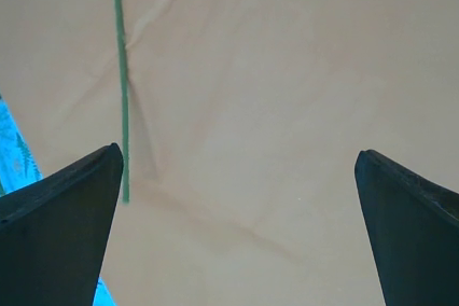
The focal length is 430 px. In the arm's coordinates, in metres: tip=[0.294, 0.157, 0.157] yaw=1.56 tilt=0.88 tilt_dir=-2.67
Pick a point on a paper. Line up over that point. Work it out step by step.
Paper: at (337, 1)
Where the gripper would land: (351, 109)
Offset right in the image ≈ -0.011 m
Offset up in the image ≈ 0.071 m
Image right, in the arm's axes = (cos(yaw), sin(yaw)) = (cos(1.56), sin(1.56)) = (0.011, 1.000)
Image up, in the arm's axes = (-sin(yaw), cos(yaw)) = (-1.000, 0.011)
Move = offset right · image right + offset up · image up = -0.011 · (0.011, 1.000) + 0.071 · (-1.000, 0.011) = (-0.071, -0.010) m
Goal = tip + move = (0.294, 0.157) + (-0.071, -0.010) = (0.223, 0.147) m
Length of the move = √((-0.071)² + (-0.010)²) = 0.072 m
Lined up already (within 0.02 m)? 0.072 ≥ 0.02, so no
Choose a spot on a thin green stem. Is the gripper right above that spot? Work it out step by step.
Thin green stem: at (126, 114)
Where the gripper would land: (351, 109)
Offset right in the image ≈ -0.196 m
Offset up in the image ≈ -0.018 m
Image right, in the arm's axes = (cos(yaw), sin(yaw)) = (cos(1.56), sin(1.56)) = (0.011, 1.000)
Image up, in the arm's axes = (-sin(yaw), cos(yaw)) = (-1.000, 0.011)
Move = offset right · image right + offset up · image up = -0.196 · (0.011, 1.000) + (-0.018) · (-1.000, 0.011) = (0.016, -0.196) m
Goal = tip + move = (0.294, 0.157) + (0.016, -0.196) = (0.310, -0.039) m
Length of the move = √(0.016² + (-0.196)²) = 0.197 m
Lined up (within 0.02 m)? 0.197 ≥ 0.02, so no
